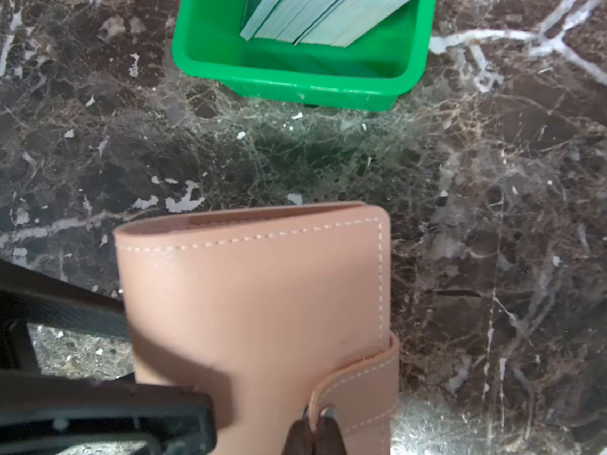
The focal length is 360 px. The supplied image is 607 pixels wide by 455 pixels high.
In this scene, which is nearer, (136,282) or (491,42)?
(136,282)

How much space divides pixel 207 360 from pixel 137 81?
16.0 centimetres

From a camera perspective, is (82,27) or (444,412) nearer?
(444,412)

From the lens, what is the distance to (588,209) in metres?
0.142

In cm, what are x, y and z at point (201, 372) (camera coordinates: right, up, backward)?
(-2.6, -3.5, -9.1)

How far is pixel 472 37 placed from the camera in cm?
15.8

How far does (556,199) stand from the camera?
145 mm

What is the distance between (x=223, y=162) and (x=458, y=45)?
0.119m

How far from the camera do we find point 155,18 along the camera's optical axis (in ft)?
0.639

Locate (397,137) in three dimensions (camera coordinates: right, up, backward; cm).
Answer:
(4.3, 3.7, -16.1)

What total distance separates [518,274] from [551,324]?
0.022 metres

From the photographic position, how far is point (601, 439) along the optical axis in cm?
13.4

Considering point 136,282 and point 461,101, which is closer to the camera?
point 136,282

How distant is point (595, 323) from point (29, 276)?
0.206 metres

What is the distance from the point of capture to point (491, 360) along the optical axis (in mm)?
145

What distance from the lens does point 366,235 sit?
0.097 meters

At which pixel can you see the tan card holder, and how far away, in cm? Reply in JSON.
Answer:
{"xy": [256, 311], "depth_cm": 9.0}

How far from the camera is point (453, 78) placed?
15.8 cm

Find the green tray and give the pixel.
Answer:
[301, 80]
